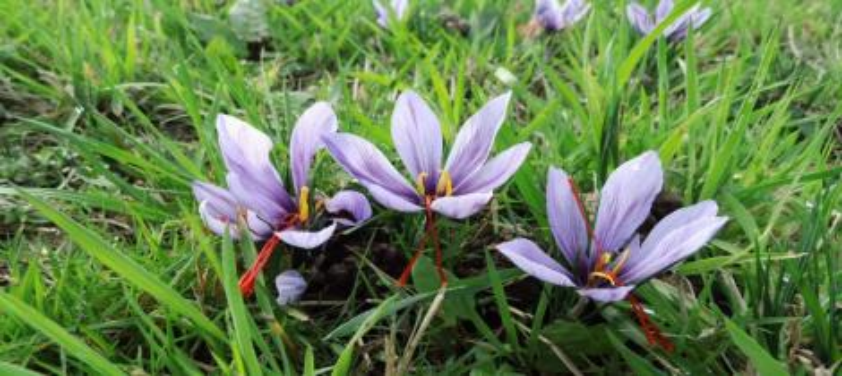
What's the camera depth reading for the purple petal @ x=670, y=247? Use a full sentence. Measured from the camera, the purple petal @ x=670, y=247 is 43.2cm away.
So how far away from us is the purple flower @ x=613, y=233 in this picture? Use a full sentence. The z-distance from the camera to the purple flower @ x=613, y=233 is 45.6cm.
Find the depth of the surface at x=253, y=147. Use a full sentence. The camera is separated from the surface at x=253, y=147 by 47.4cm.
